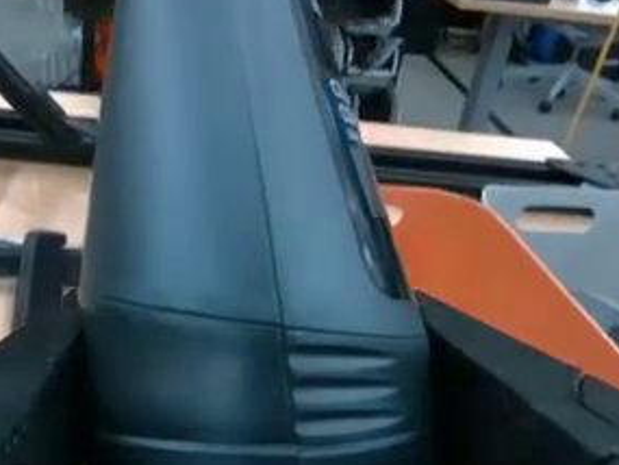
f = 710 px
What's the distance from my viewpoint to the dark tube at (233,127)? approx. 8.2 centimetres
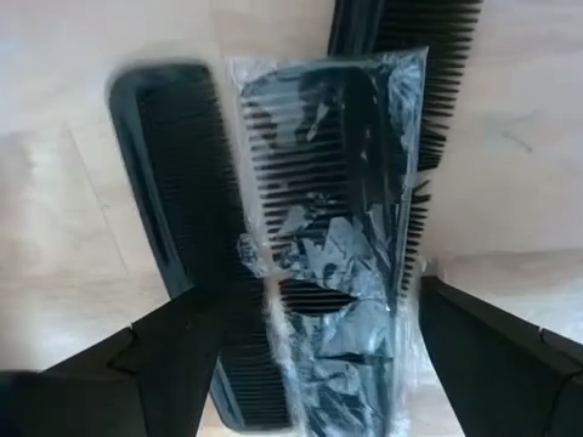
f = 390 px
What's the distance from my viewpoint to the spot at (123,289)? approx. 11.7 centimetres
